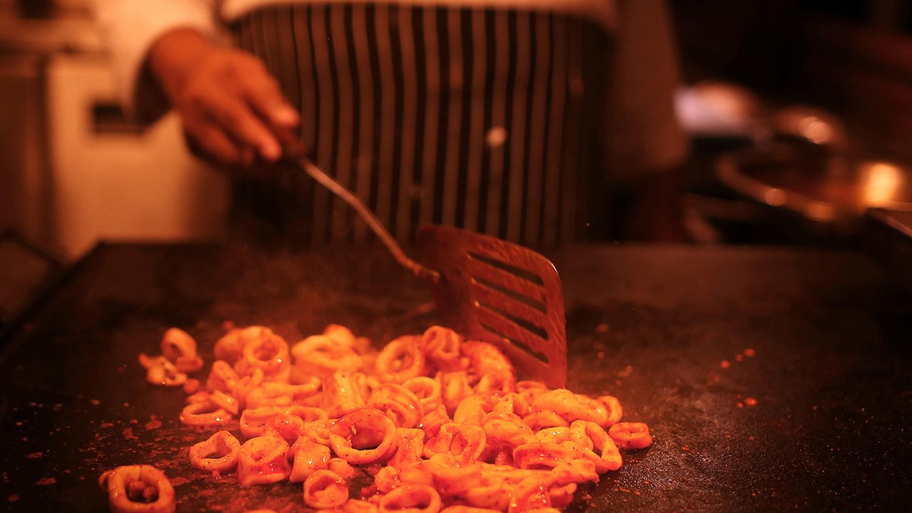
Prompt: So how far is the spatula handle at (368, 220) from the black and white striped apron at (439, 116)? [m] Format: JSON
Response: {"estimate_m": 0.246}

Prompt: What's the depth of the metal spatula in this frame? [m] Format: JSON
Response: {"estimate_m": 1.006}

